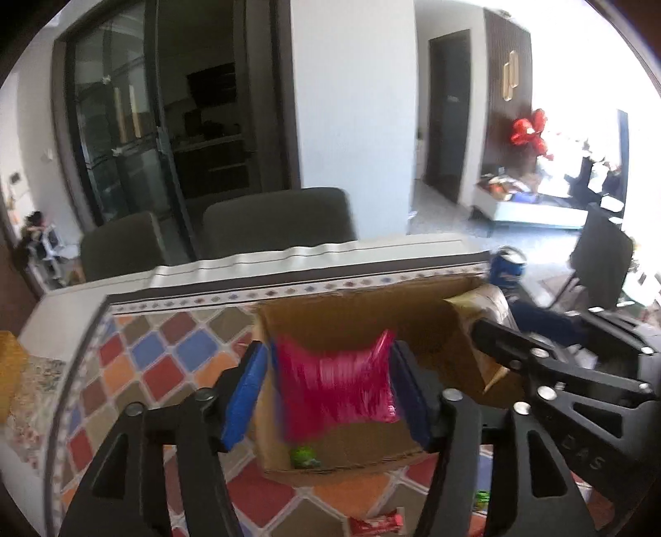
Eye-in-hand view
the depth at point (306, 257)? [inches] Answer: about 21.4 inches
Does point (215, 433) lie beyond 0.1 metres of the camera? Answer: no
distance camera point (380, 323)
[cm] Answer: about 25.7 centimetres
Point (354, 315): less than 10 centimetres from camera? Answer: no
